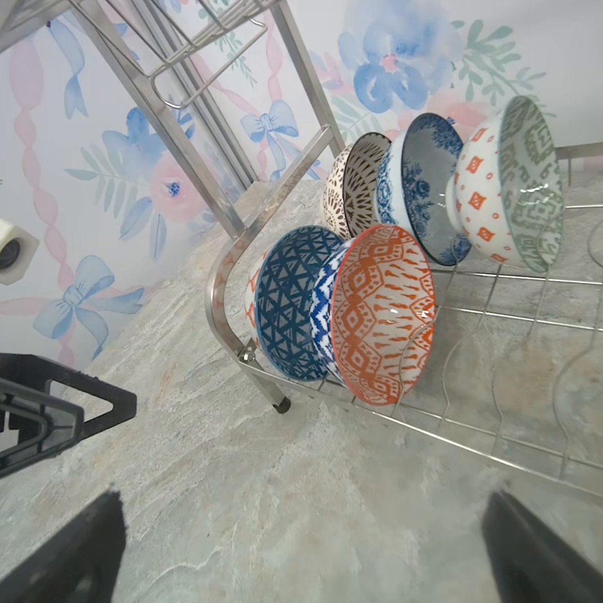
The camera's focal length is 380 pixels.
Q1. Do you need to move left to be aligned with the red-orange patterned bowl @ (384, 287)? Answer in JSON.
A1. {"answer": false}

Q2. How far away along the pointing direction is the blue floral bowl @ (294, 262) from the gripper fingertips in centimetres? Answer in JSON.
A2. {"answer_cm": 19.8}

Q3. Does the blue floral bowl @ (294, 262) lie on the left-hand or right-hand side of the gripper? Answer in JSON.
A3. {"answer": "left"}

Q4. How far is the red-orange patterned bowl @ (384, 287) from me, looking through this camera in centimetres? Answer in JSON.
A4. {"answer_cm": 31.4}

